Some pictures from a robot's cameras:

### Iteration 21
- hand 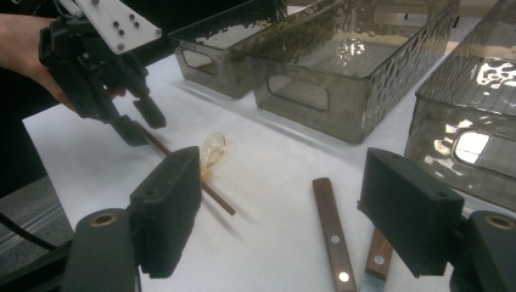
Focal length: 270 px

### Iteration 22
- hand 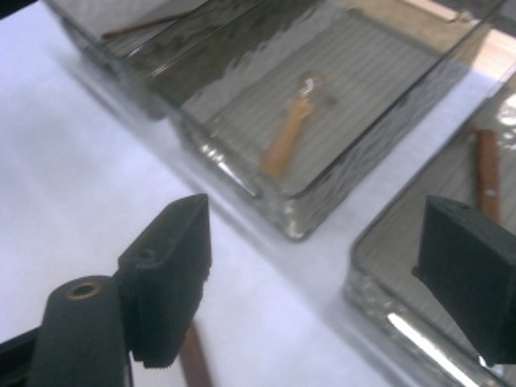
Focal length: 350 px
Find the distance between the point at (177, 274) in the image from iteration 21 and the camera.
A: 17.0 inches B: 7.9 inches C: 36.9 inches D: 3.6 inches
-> B: 7.9 inches
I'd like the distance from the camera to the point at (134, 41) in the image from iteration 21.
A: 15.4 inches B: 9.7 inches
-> B: 9.7 inches
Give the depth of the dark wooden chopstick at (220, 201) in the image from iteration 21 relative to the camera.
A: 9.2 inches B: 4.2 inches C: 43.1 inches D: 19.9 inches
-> A: 9.2 inches
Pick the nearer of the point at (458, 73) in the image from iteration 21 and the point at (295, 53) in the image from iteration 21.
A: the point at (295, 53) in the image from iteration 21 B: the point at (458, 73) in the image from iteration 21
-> B: the point at (458, 73) in the image from iteration 21
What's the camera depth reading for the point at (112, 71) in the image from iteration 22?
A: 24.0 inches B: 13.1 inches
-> B: 13.1 inches
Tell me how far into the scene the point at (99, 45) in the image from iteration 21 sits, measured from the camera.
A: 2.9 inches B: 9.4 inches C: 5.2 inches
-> B: 9.4 inches
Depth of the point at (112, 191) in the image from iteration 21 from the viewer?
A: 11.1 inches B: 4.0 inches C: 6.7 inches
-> A: 11.1 inches
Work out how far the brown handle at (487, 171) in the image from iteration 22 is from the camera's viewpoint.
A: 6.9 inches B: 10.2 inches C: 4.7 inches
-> B: 10.2 inches
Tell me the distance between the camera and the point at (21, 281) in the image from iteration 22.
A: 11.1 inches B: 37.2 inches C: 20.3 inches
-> A: 11.1 inches
